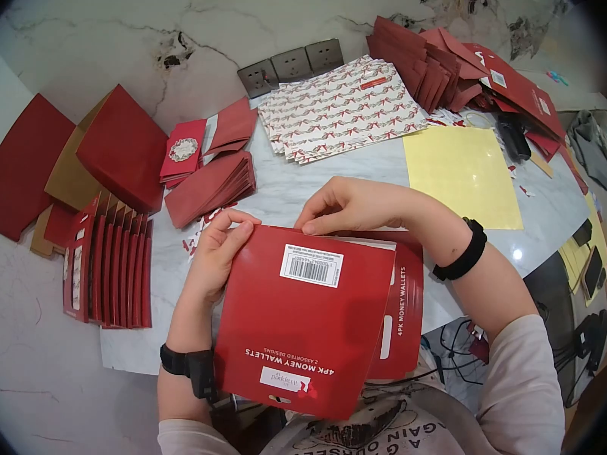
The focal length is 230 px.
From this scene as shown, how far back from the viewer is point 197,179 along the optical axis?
0.42 meters

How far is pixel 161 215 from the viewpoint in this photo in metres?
0.44

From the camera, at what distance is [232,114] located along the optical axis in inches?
20.27

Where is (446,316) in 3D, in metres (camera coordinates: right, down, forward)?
(0.190, 0.117, 0.249)

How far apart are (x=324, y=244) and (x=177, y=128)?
48.3 centimetres

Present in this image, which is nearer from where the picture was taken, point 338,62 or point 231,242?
point 231,242

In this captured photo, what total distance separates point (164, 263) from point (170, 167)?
21.0 centimetres

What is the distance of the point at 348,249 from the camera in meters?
0.27

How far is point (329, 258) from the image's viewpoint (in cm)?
27.2

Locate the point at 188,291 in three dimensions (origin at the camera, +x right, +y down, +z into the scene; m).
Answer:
(-0.143, 0.082, 0.261)

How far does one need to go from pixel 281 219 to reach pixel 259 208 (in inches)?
1.74

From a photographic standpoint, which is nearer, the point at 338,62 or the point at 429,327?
the point at 429,327

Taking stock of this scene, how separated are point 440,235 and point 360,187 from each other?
0.327ft

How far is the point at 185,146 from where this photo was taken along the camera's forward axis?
0.46m

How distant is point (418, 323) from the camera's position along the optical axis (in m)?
0.26

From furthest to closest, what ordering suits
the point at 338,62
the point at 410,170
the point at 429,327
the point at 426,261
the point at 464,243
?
the point at 338,62
the point at 410,170
the point at 426,261
the point at 429,327
the point at 464,243

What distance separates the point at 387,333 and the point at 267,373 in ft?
0.53

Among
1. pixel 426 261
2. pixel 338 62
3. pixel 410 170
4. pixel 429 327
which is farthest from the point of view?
pixel 338 62

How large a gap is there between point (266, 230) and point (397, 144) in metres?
0.27

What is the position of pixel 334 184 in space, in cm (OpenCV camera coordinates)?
(3.5, -4.7, 25.6)

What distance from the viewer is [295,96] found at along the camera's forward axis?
463 millimetres

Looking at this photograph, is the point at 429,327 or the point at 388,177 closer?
the point at 429,327

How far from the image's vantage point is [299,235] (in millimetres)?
282
